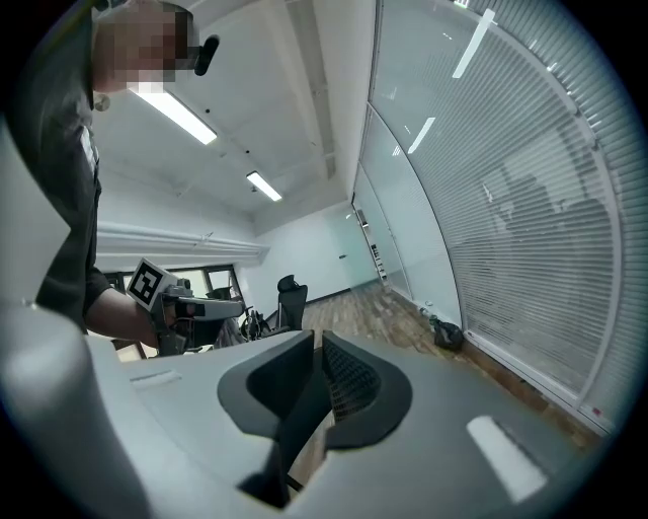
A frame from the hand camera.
What's the depth to pixel (x=349, y=294)? Give it in cm. Digits only.
Answer: 405
Is pixel (x=362, y=323) less than 100 cm from the camera?
Answer: no
Tell me by how much pixel (x=396, y=323) is farther from the camera than pixel (x=423, y=130). Give it in cm. Digits only.
Answer: 103
Compare the depth of pixel (x=435, y=174) and pixel (x=321, y=136); which is closer to the camera?
Answer: pixel (x=435, y=174)
Can you tell how far pixel (x=371, y=150) is from the camera? Give it in cm. Digits only.
Answer: 171
